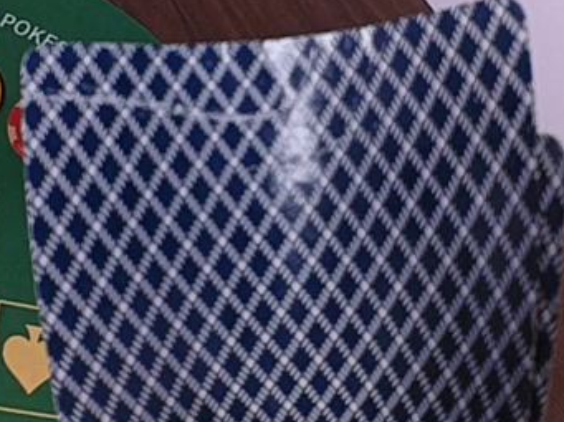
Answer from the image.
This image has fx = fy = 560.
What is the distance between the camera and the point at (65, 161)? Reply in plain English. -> The camera is 0.054 metres from the point at (65, 161).
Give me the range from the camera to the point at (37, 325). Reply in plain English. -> Estimated at 0.265 metres.
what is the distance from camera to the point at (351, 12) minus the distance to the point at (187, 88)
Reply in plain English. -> Depth difference is 0.368 metres.
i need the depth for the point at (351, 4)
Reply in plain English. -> Maybe 0.427 metres.
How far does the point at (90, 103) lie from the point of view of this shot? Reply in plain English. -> Approximately 0.054 metres.
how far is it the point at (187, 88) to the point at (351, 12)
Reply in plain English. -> Estimated: 0.401 metres.
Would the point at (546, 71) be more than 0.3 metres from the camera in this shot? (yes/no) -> yes
